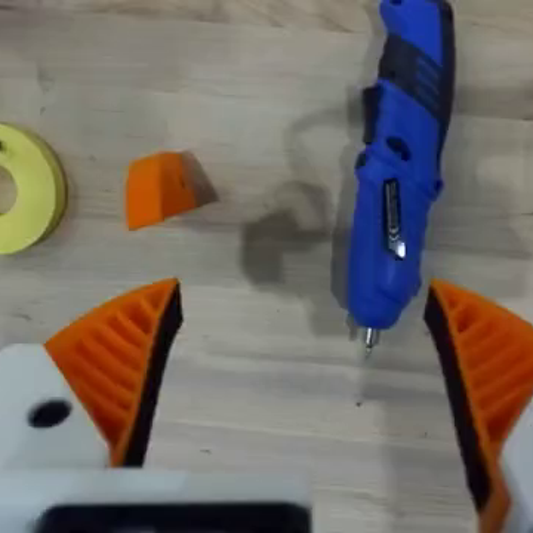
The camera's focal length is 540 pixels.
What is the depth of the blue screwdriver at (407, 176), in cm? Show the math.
Physical span ≈ 5.3 cm
Endpoints: (356, 171), (441, 180)
Span in the image = sqrt((441 - 356)^2 + (180 - 171)^2) = 85 px
Distance from the camera = focal length * physical span / span in the image = 540 * 5.3 / 85 = 33.7 cm
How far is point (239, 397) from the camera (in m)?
0.404
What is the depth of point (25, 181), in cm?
36.4
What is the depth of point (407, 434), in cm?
40.4
